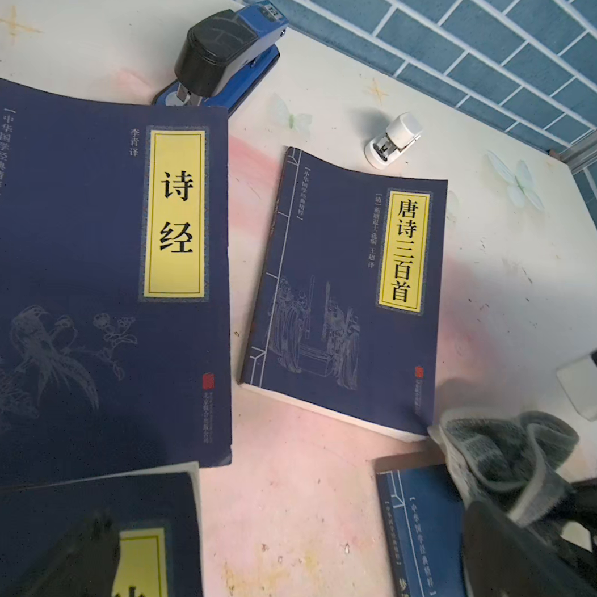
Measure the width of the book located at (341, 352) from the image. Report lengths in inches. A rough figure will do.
Around 5in
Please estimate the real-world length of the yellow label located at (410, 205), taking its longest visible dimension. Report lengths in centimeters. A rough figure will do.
Around 9cm
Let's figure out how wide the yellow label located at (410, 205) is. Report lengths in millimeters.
Around 31mm
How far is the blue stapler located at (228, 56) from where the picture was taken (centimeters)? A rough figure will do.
Around 22cm
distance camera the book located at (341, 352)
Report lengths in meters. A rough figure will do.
Around 0.25m
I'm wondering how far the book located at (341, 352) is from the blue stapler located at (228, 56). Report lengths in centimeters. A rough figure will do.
Around 18cm
